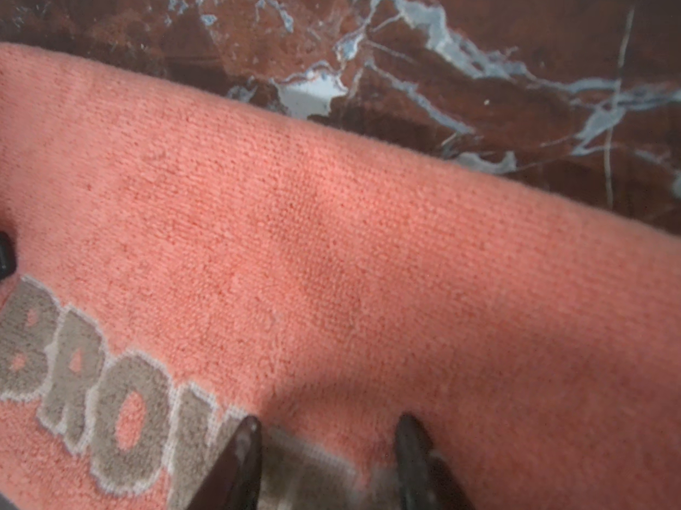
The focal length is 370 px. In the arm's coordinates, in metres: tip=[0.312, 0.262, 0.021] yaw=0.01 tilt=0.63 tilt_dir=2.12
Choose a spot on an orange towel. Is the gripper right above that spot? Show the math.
Orange towel: pixel (263, 265)
Going straight down, the gripper lands at: (319, 433)
Error right in the picture ~ -0.016 m
Error up in the picture ~ 0.040 m
Picture right, in the arm's axes = (cos(yaw), sin(yaw)) = (cos(0.01), sin(0.01)) = (1.000, 0.010)
Picture up, in the arm's axes = (-sin(yaw), cos(yaw)) = (-0.010, 1.000)
Move = error right * picture right + error up * picture up = -0.016 * (1.000, 0.010) + 0.040 * (-0.010, 1.000) = (-0.016, 0.040) m
New position = tip + move = (0.312, 0.262) + (-0.016, 0.040) = (0.296, 0.302) m
Length of the move = sqrt((-0.016)**2 + 0.040**2) = 0.043 m
Lined up (within 0.02 m)? 0.043 >= 0.02, so no
